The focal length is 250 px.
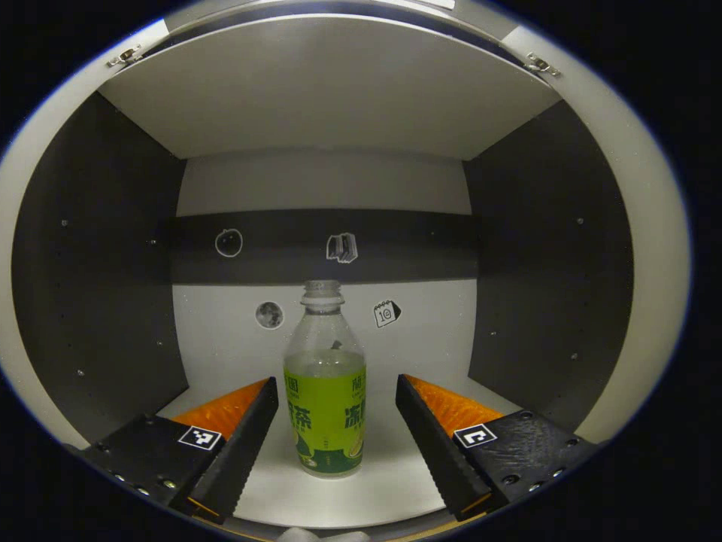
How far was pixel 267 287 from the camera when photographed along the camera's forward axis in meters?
0.282

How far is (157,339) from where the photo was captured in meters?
0.217

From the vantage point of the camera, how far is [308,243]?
0.294 metres

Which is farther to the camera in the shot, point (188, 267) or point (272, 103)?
point (188, 267)

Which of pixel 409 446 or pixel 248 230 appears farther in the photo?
pixel 248 230

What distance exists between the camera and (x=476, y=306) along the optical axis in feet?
1.125

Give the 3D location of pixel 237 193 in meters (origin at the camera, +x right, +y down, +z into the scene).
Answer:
(-0.163, -0.120, 0.275)

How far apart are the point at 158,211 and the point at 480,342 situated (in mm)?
512

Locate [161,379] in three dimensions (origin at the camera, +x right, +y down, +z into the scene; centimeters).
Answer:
(-25.9, 16.4, 20.4)

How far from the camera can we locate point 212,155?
267 millimetres

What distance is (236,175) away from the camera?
10.83 inches

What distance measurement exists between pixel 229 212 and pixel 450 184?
0.333m

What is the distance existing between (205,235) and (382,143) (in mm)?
290

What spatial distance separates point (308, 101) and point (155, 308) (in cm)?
34.5

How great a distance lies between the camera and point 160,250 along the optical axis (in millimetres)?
236

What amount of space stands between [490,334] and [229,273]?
14.71 inches

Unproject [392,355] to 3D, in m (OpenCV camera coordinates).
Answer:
(0.046, 0.132, 0.312)

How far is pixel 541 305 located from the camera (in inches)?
8.72

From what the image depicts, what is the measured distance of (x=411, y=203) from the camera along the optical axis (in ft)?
1.073

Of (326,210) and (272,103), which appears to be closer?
(272,103)

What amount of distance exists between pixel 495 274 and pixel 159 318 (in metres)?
0.468
